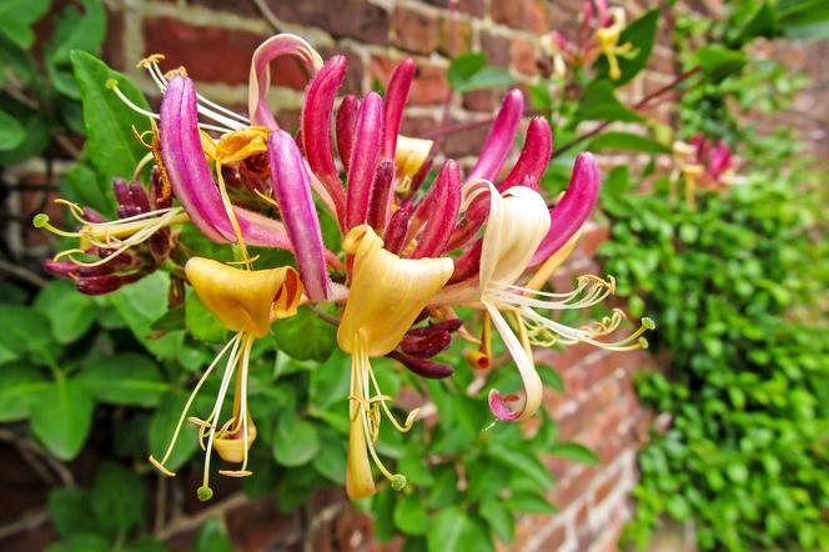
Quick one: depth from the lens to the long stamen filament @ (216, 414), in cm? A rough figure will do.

approx. 15 cm

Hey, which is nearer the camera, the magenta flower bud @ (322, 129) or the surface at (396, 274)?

the surface at (396, 274)

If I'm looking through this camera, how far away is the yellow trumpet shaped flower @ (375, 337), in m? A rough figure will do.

approx. 0.14 m

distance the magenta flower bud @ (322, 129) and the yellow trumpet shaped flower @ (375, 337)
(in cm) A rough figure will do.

approx. 4 cm

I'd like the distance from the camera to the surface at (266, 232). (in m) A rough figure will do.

approx. 0.15 m

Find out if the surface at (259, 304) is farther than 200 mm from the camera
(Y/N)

N

